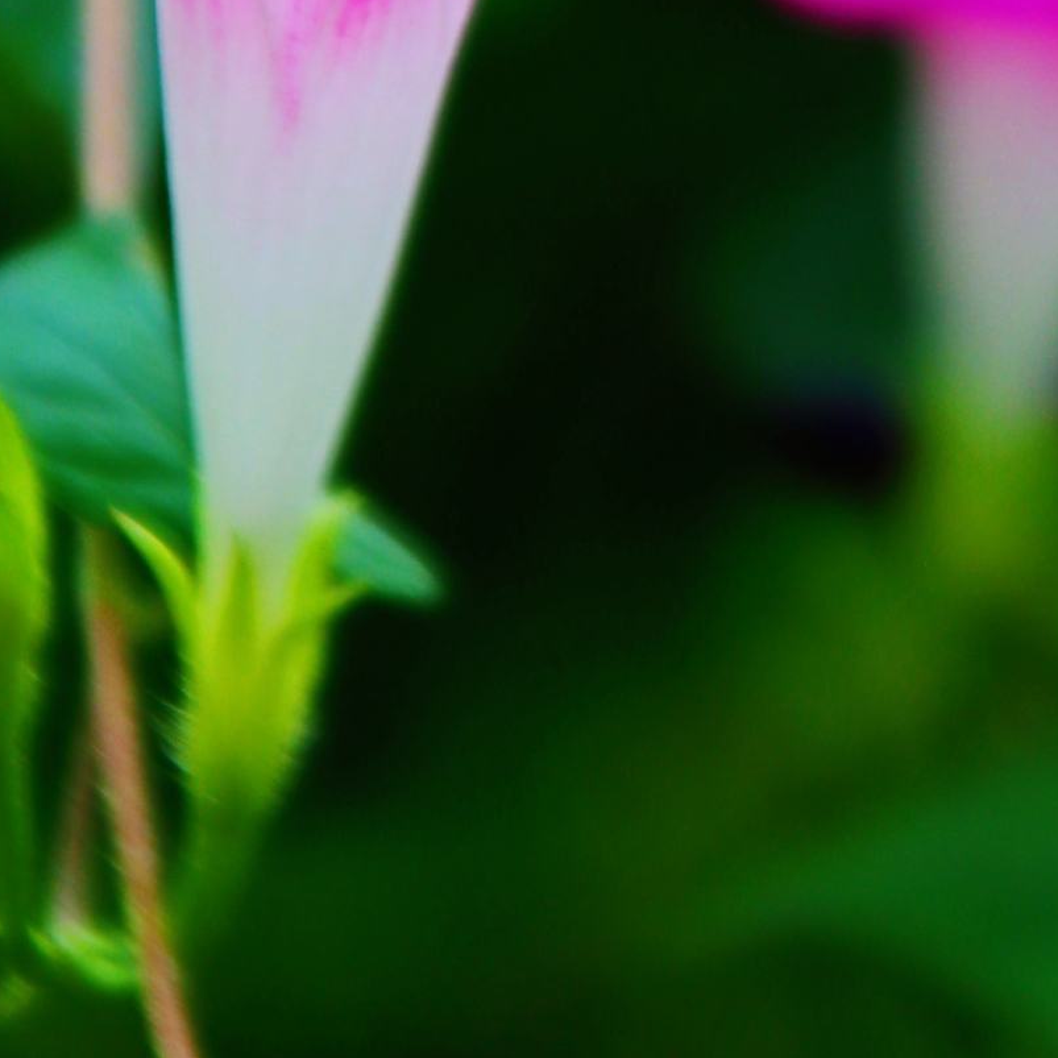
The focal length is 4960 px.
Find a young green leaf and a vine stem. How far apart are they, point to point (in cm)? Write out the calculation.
Young green leaf: pixel (88, 370), depth ≈ 24.5 cm
Vine stem: pixel (108, 194), depth ≈ 26.4 cm
Difference in the image plane ≈ 0.8 cm
Depth difference = 26.4 - 24.5 = 1.9 cm
Straight-line distance = sqrt(difference in the image plane^2 + depth difference^2) = sqrt(0.8^2 + 1.9^2) = 2.1 cm
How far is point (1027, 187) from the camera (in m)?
0.342
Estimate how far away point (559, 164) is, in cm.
38.6
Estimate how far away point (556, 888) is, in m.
0.364
